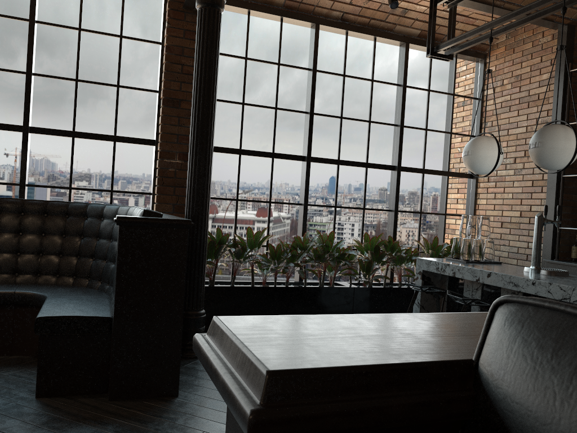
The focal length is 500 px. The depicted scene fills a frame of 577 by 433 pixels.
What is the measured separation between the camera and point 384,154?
6.24m

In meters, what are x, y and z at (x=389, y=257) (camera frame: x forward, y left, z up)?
(5.80, -1.17, -0.48)

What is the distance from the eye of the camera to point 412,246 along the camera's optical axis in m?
5.97

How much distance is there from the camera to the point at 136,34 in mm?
5155

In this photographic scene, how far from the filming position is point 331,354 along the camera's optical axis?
0.37m

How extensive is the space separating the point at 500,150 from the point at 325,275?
7.78 feet

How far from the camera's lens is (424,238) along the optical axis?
6.11 metres

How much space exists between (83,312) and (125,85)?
274 centimetres

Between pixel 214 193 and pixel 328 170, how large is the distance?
1403mm

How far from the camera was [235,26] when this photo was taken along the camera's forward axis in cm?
552

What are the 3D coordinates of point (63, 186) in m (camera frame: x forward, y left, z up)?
(4.96, 2.23, 0.30)

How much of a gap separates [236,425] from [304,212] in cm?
538

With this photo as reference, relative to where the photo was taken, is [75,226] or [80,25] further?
[80,25]

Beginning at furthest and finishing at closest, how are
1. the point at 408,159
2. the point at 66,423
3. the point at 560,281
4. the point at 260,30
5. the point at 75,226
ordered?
the point at 408,159 → the point at 260,30 → the point at 75,226 → the point at 560,281 → the point at 66,423

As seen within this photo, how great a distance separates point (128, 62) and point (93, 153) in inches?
39.6

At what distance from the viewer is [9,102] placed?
4772 millimetres

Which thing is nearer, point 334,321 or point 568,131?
point 334,321

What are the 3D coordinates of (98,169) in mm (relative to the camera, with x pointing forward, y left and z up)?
(5072, 1924, 472)

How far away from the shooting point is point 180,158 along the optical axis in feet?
16.9

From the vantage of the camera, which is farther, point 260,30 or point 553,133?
point 260,30

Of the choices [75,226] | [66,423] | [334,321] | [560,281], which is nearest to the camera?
[334,321]

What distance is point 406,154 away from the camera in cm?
636

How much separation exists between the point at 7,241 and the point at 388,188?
421 centimetres
